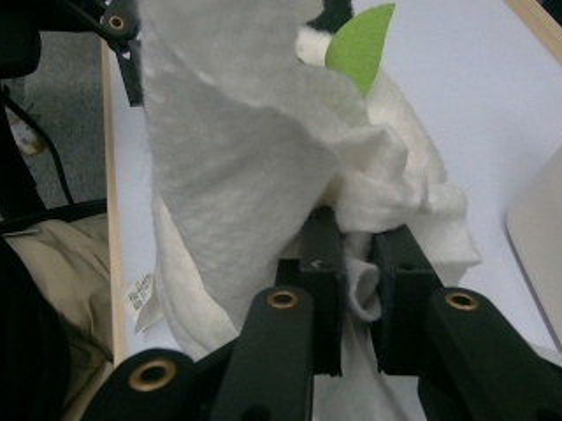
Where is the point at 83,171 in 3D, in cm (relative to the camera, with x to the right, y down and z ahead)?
(-59.1, -11.9, 119.2)

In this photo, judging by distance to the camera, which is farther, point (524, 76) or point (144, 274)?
point (524, 76)

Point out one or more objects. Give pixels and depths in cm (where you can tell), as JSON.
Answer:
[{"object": "green leaf", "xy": [360, 42], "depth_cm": 10.8}, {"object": "white wipe", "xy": [239, 132]}]

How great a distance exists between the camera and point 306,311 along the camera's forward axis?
66 mm

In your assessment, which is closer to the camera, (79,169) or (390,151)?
(390,151)

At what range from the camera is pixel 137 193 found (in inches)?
13.59

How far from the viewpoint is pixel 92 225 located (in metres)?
0.461

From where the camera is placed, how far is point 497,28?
46.5cm

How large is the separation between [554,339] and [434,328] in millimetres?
286

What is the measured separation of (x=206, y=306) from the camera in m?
0.121

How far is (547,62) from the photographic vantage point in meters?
0.433

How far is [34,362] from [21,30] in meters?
0.319

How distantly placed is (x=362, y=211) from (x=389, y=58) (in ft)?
1.305

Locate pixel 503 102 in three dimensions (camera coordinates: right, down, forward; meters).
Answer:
(0.243, -0.118, 0.398)

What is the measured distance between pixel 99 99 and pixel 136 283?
1231 millimetres

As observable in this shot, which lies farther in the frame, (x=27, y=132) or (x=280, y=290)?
(x=27, y=132)

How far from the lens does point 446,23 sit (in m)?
0.469

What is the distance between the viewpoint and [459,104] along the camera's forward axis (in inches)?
15.58
